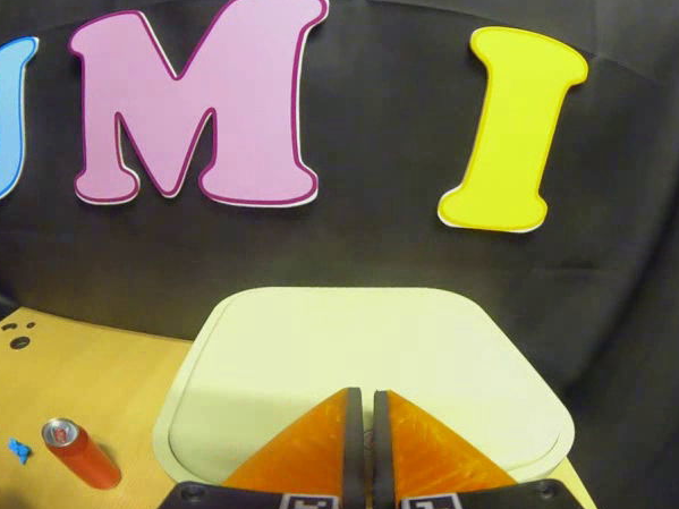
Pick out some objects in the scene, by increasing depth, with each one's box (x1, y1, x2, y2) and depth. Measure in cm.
1. white tray: [153, 288, 574, 484]; 20.5 cm
2. yellow letter I: [438, 26, 588, 232]; 36.9 cm

